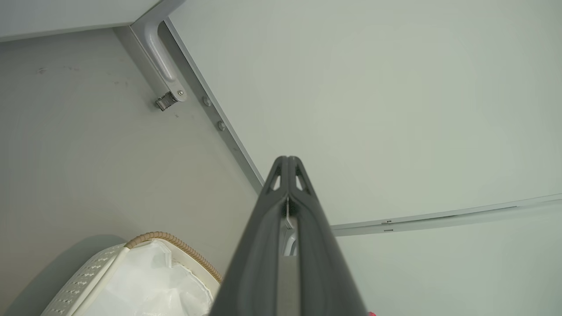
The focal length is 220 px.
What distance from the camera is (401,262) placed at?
0.951 metres

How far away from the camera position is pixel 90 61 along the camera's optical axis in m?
0.450

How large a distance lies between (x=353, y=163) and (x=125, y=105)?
0.668 m

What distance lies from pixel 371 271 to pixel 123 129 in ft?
3.854

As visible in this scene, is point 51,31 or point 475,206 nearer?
point 51,31

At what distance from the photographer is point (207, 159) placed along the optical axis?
27.97 inches

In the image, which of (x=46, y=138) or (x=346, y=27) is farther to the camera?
(x=346, y=27)

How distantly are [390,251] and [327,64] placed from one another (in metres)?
0.846

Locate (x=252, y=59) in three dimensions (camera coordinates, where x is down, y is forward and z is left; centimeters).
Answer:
(-25.6, 59.8, 8.0)

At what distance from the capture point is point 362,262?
1013 millimetres

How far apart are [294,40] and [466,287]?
51.85 inches

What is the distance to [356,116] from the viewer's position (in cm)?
62.5

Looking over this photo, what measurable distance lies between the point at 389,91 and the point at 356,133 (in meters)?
0.150

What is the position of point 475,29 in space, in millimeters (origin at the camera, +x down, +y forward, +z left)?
(-264, 441, -420)

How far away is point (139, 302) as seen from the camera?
389 mm

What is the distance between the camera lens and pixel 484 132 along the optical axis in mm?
558

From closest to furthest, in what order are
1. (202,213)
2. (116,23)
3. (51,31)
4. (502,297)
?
1. (51,31)
2. (116,23)
3. (202,213)
4. (502,297)

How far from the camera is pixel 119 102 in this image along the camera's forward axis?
19.27 inches

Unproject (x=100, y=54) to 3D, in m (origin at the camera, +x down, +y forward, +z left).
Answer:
(-0.222, 0.471, 0.416)

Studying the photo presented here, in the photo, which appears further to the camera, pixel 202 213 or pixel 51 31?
pixel 202 213

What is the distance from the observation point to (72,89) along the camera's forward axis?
410 mm

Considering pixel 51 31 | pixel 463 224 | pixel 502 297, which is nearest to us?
pixel 51 31

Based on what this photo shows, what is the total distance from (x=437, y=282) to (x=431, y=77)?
99.8 cm
